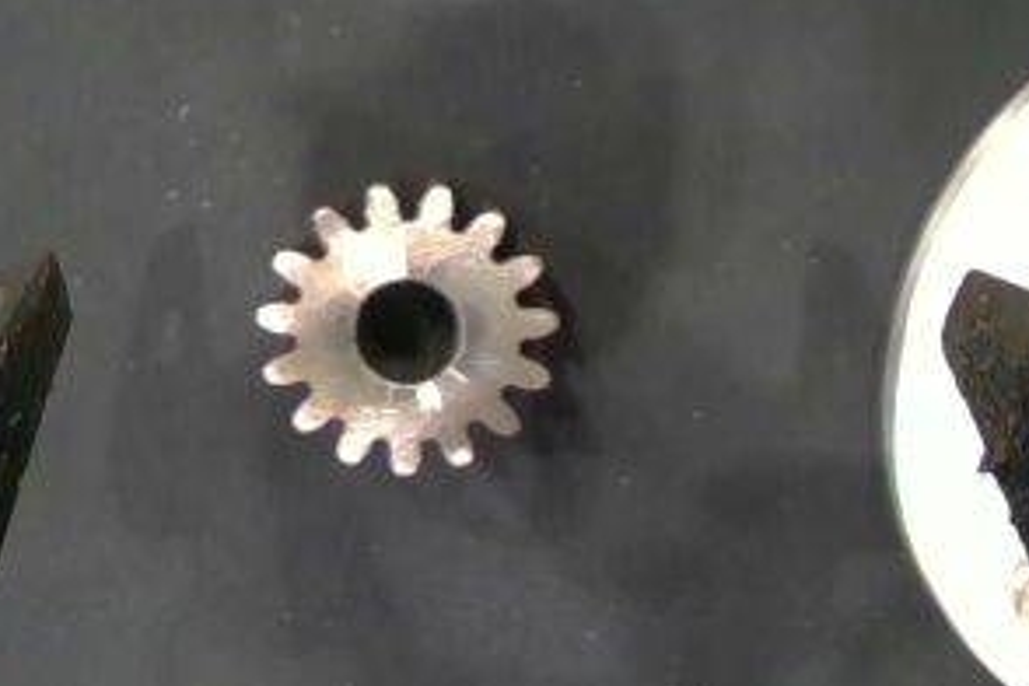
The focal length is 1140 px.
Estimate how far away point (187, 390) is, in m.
0.19
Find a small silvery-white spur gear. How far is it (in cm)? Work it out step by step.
Position in the image: (407, 327)
Endpoints: (342, 420), (492, 210)
Size in the image = √((492 − 342)² + (420 − 210)²) = 258 px
Actual size ≈ 3.8 cm
Distance = focal length × actual size ÷ size in the image = 1140 × 3.8 ÷ 258 = 16.8 cm
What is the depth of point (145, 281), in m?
0.19
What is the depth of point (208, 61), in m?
0.18
